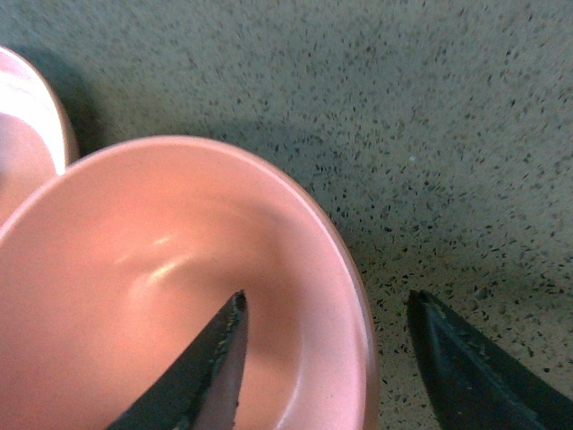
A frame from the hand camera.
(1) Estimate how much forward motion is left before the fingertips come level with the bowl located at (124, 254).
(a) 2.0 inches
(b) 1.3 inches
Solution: a
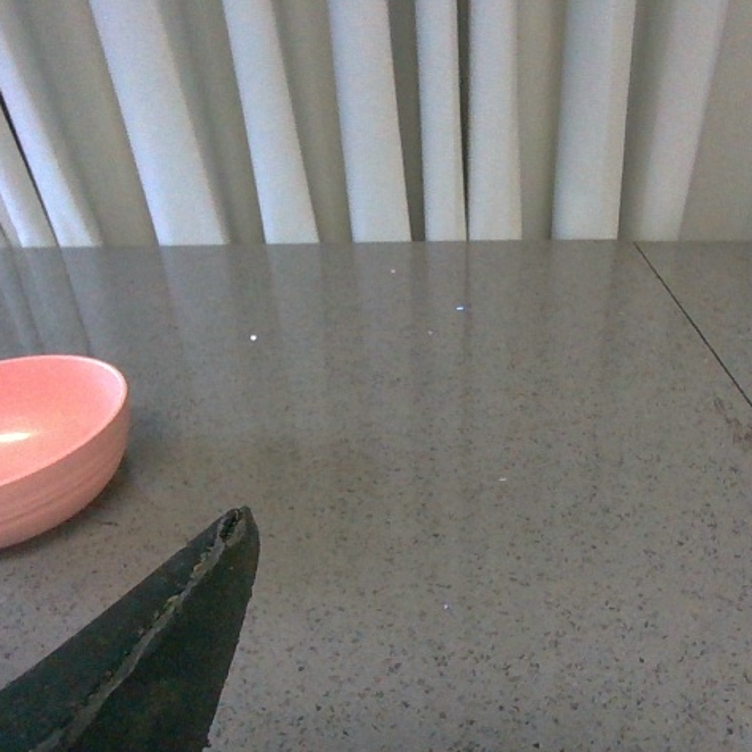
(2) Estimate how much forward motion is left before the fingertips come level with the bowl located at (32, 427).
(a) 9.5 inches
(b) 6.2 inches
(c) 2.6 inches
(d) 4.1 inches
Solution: a
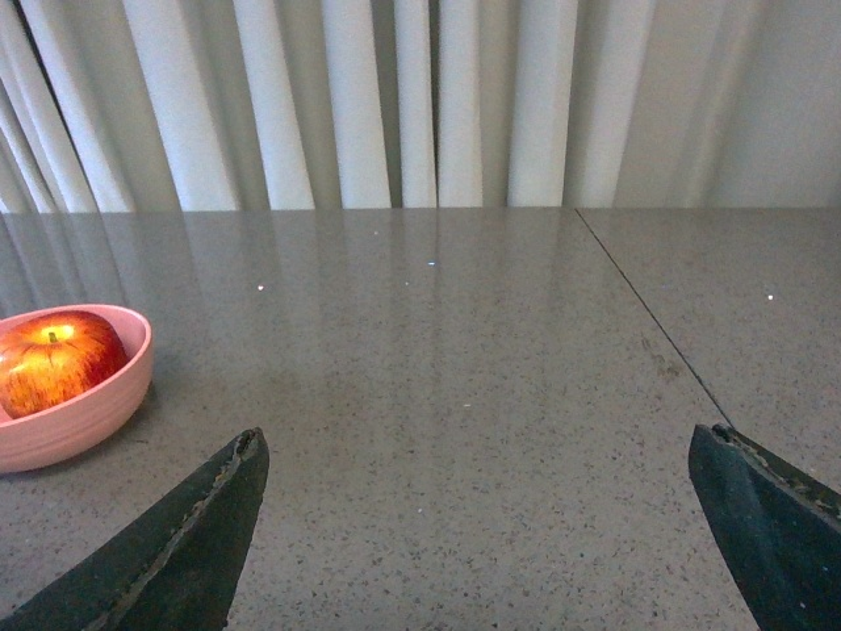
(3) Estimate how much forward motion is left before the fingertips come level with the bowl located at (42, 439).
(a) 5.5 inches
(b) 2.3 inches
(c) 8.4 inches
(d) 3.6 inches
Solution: a
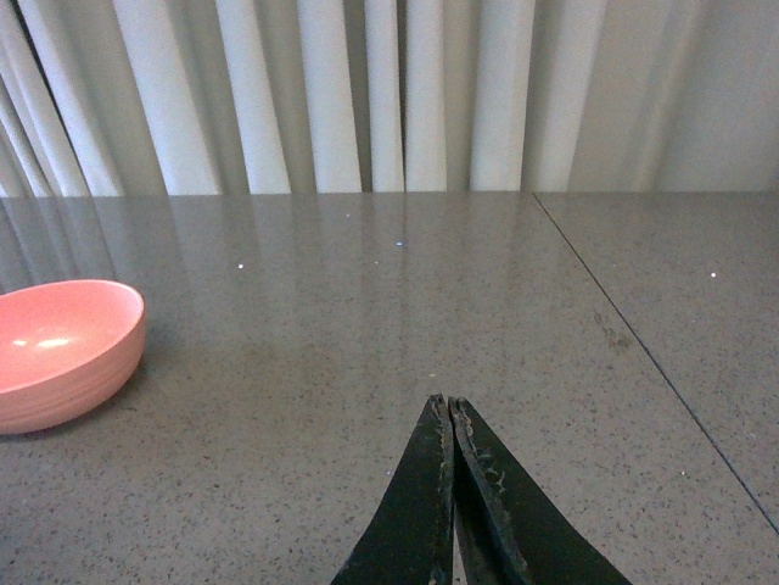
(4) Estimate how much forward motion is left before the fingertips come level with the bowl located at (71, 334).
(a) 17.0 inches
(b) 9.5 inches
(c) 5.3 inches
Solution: b
